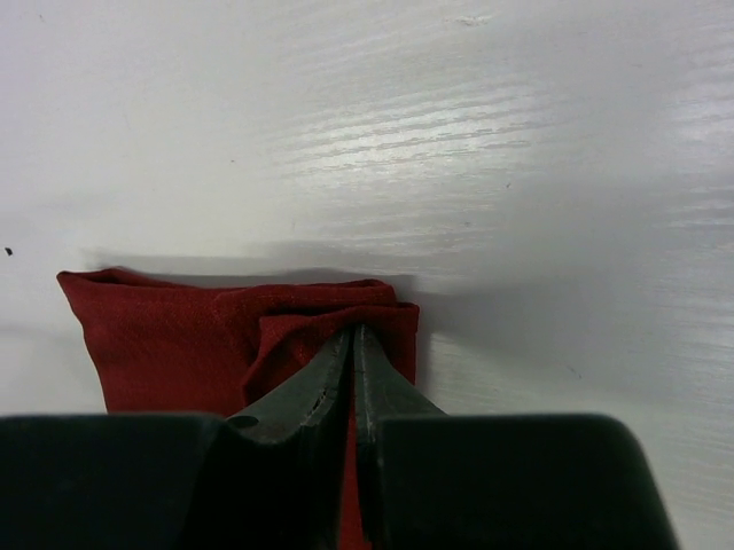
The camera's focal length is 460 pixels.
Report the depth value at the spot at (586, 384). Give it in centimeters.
13.9 centimeters.
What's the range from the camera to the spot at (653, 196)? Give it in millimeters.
116 millimeters.
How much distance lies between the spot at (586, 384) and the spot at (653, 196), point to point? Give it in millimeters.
59 millimeters.
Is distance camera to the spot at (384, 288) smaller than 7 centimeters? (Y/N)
N.
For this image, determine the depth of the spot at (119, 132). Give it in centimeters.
19.3 centimeters.
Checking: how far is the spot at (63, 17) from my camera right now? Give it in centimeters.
18.7 centimeters.
